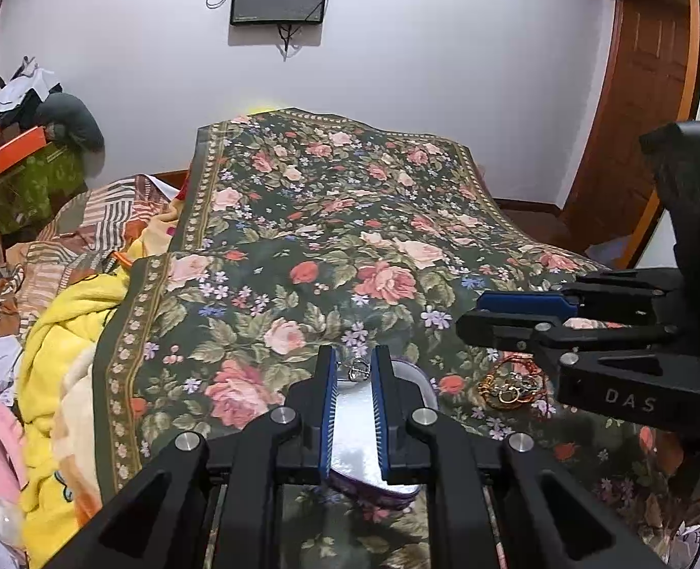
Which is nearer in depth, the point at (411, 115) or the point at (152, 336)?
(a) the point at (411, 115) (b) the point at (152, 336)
(b) the point at (152, 336)

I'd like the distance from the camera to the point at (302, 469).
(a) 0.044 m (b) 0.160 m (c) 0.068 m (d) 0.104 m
(c) 0.068 m

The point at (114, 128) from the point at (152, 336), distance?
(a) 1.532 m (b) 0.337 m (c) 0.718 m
(a) 1.532 m

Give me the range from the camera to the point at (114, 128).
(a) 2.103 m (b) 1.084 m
(b) 1.084 m

